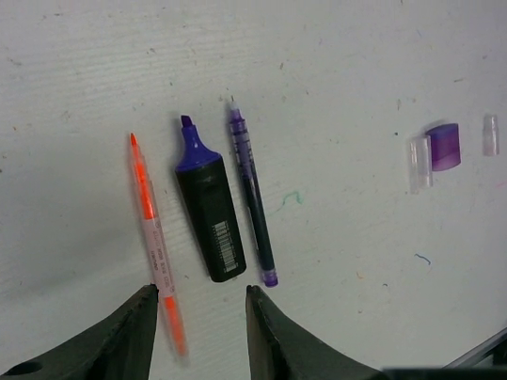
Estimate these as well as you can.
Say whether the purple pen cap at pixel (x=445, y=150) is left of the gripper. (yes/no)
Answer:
no
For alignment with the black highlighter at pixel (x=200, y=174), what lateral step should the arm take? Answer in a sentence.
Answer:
Measured left/right from the fingertips, the black highlighter at pixel (x=200, y=174) sits 0.5cm left.
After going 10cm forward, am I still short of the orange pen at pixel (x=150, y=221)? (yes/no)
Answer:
no
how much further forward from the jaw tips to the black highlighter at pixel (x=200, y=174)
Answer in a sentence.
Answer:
The forward offset of the black highlighter at pixel (x=200, y=174) from the gripper's fingertips along the approach axis is 7.2cm.
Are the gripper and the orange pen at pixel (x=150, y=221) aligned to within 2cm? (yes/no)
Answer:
no
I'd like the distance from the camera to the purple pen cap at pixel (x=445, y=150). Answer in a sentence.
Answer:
The image puts the purple pen cap at pixel (x=445, y=150) at a depth of 27.7cm.
